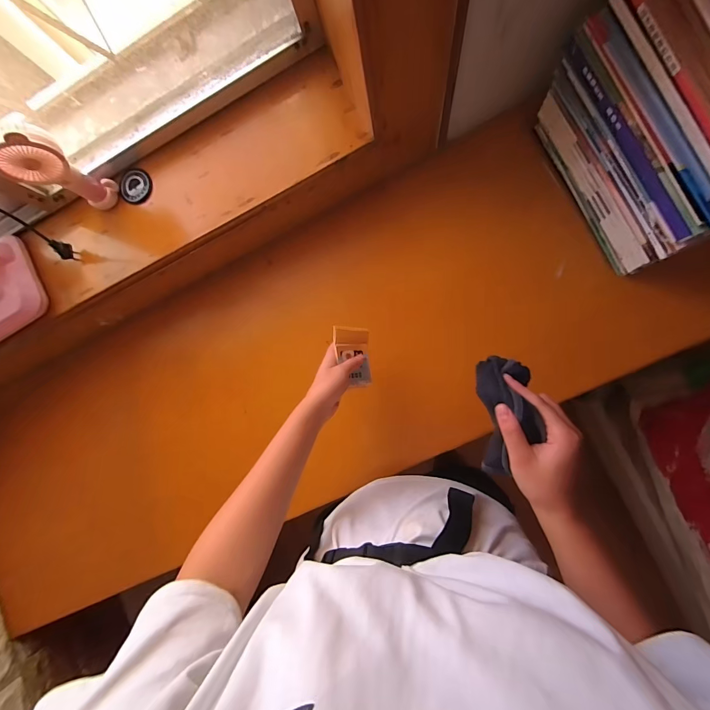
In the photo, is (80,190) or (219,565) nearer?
(219,565)

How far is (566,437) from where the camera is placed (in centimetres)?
34.9

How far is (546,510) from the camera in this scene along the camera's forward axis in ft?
1.188

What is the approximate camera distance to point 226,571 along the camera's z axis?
14.60 inches

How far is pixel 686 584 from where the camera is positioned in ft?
2.955

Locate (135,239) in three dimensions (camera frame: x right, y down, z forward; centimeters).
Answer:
(-37.8, -19.8, 61.6)

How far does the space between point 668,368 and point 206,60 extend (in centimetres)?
112.9

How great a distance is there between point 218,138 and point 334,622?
0.669m

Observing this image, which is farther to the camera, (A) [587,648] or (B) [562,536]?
(B) [562,536]

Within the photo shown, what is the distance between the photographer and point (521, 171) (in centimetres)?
64.1

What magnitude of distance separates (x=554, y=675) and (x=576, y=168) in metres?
0.636

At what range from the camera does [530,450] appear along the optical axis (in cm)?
36.3

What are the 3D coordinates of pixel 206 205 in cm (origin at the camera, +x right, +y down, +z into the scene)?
(-24.4, -24.5, 58.9)

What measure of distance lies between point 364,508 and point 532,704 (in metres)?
0.309

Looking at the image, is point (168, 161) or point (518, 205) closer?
point (168, 161)

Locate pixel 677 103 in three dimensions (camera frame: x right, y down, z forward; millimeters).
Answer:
(354, -277, 394)

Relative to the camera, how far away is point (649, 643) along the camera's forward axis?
1.029 ft

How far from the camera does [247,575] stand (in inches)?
15.02

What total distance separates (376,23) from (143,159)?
43.8 centimetres

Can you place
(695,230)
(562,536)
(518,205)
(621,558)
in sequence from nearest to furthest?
(562,536) < (695,230) < (518,205) < (621,558)

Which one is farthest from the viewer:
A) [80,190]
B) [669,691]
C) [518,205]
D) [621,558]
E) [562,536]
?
[621,558]

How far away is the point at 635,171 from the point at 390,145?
0.332 m

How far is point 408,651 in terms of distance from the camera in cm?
22.7
